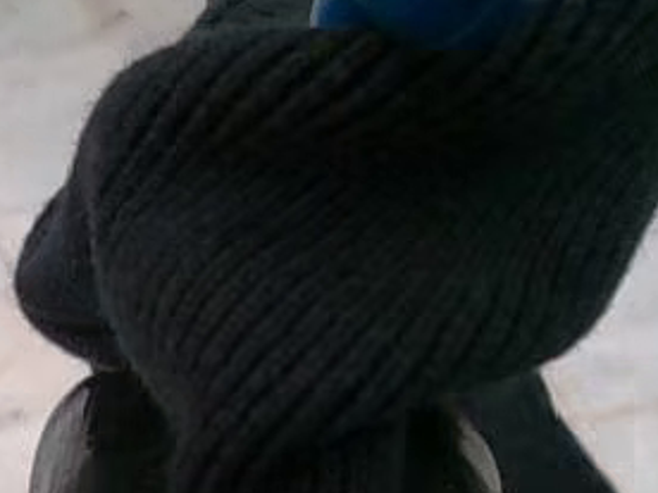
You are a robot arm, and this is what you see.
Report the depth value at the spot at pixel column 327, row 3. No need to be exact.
6 centimeters
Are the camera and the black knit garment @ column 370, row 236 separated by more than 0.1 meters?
No
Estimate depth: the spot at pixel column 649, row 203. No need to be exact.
7 centimeters
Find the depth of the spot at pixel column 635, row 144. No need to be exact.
7 centimeters
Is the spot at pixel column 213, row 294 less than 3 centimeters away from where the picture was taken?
No
